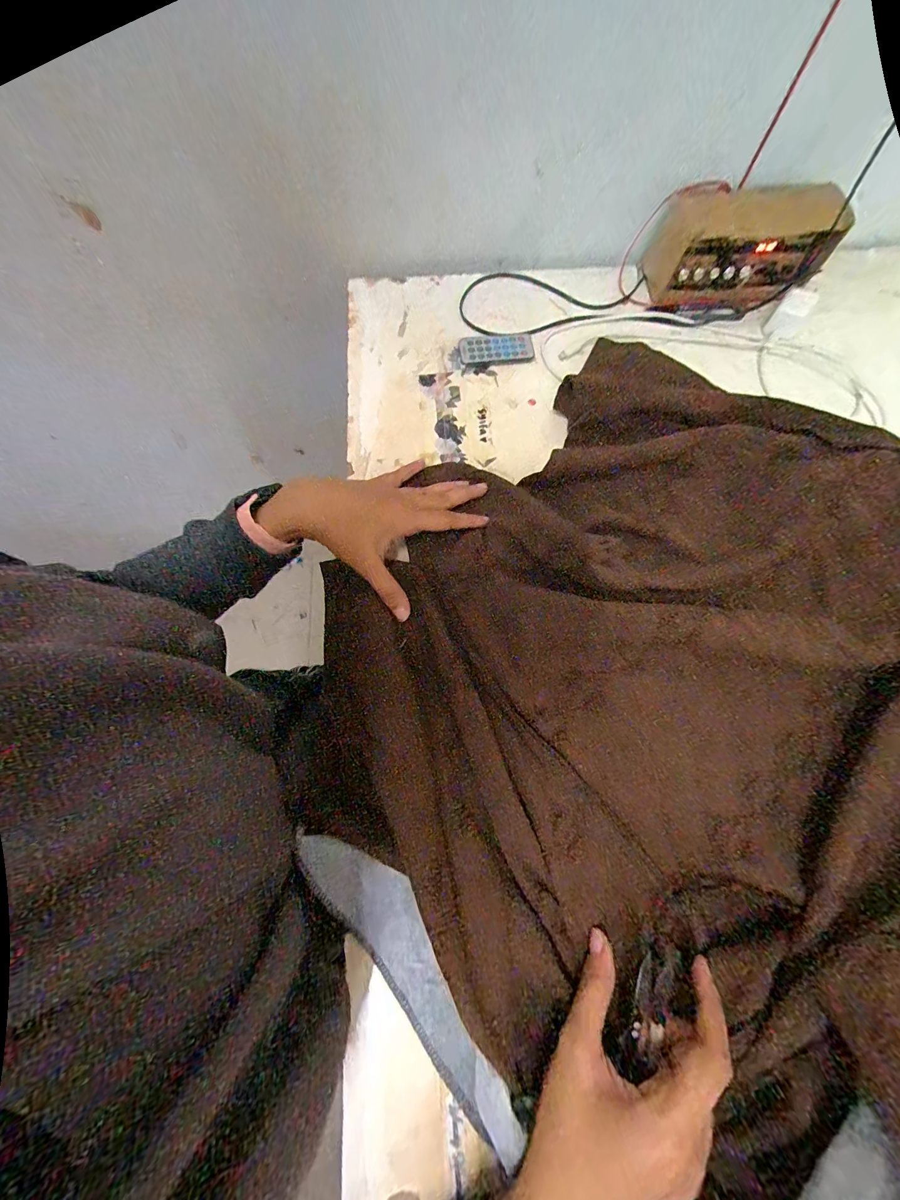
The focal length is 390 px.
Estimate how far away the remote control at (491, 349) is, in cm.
45.8
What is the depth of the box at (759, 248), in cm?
45.1
